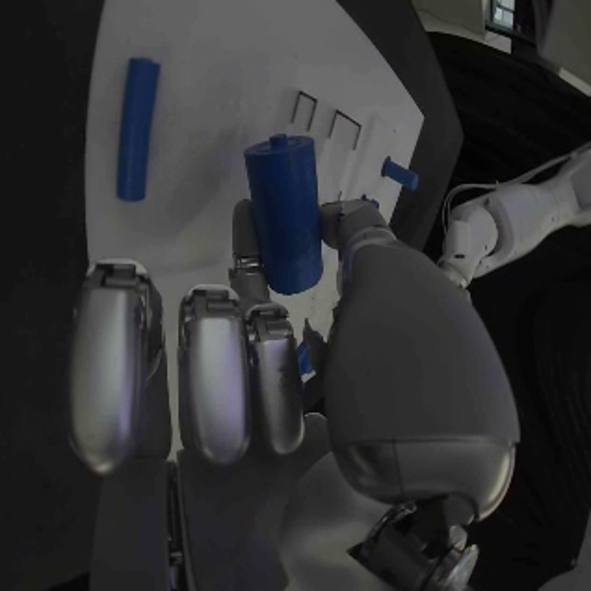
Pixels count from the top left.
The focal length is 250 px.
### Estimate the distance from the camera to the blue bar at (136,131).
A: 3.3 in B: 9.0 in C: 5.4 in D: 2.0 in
A: 3.3 in

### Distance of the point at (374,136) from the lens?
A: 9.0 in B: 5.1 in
A: 9.0 in

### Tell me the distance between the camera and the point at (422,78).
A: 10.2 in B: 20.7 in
A: 10.2 in

